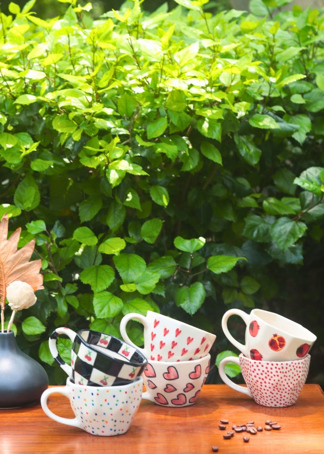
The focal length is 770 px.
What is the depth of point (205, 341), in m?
1.081
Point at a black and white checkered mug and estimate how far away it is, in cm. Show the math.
Position in the image: (98, 358)
Edges: (48, 344), (143, 370)
Apparent span = sqrt((143 - 48)**2 + (370 - 344)**2) = 98 px
Real span ~ 12.3 cm
Distance = focal length * real span / apparent span = 770 * 12.3 / 98 = 96.6 cm
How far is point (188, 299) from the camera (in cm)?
133.0
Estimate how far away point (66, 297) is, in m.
1.350
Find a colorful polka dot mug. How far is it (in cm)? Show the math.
Position in the image: (98, 407)
Edges: (41, 405), (138, 407)
Apparent span = sqrt((138 - 41)**2 + (407 - 405)**2) = 97 px
Real span ~ 12.2 cm
Distance = focal length * real span / apparent span = 770 * 12.2 / 97 = 96.8 cm
